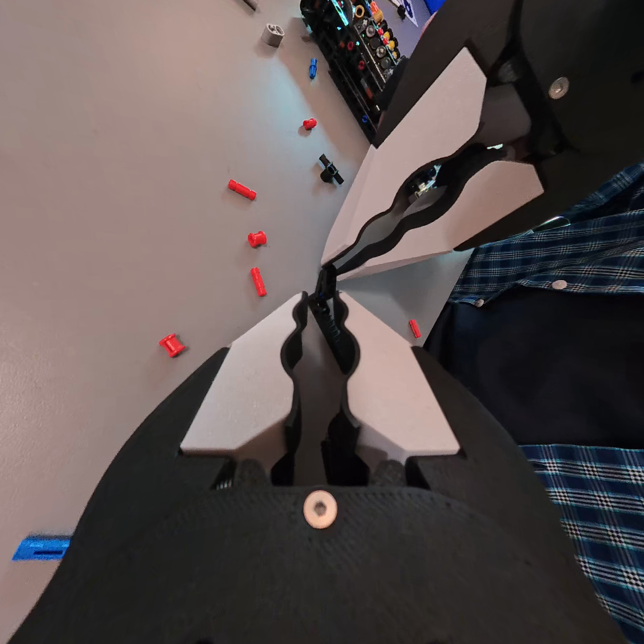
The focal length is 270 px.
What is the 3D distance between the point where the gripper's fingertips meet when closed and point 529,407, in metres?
0.21

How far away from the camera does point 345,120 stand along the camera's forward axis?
23.2 cm

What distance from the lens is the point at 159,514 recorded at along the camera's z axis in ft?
0.17

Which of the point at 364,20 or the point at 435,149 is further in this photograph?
the point at 364,20

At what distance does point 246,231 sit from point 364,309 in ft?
0.28

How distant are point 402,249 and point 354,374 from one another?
0.08 m

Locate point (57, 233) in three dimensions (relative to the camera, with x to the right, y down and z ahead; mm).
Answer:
(-101, -34, 104)

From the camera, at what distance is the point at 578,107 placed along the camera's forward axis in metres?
0.10

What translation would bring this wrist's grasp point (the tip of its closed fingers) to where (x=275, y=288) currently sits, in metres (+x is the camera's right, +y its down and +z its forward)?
(-0.027, -0.004, 0.003)

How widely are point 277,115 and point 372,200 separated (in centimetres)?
11.7

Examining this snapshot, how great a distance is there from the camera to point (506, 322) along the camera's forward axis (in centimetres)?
27.3

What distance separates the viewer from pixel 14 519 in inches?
3.25

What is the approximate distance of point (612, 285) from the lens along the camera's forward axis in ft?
0.72

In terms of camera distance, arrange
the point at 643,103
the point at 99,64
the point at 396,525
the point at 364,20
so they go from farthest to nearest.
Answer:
1. the point at 364,20
2. the point at 99,64
3. the point at 643,103
4. the point at 396,525

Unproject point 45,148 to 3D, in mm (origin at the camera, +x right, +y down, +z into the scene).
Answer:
(-110, -69, 107)

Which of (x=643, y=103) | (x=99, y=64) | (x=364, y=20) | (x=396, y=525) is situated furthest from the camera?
(x=364, y=20)

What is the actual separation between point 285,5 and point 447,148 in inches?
8.98

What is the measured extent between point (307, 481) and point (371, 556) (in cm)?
10.8

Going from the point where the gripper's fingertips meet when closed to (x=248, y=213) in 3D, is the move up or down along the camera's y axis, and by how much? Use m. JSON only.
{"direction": "up", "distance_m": 0.047}

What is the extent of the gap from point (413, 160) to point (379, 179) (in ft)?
0.05

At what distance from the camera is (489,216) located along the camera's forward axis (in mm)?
122

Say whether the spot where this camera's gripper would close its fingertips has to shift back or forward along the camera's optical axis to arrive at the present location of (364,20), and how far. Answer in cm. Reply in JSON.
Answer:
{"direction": "forward", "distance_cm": 6.5}

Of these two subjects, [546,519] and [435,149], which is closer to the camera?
[546,519]

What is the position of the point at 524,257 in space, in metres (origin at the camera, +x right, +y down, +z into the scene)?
(0.237, -0.076, 0.316)

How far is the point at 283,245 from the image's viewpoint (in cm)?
16.5

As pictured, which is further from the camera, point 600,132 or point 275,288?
point 275,288

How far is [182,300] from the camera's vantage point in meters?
0.12
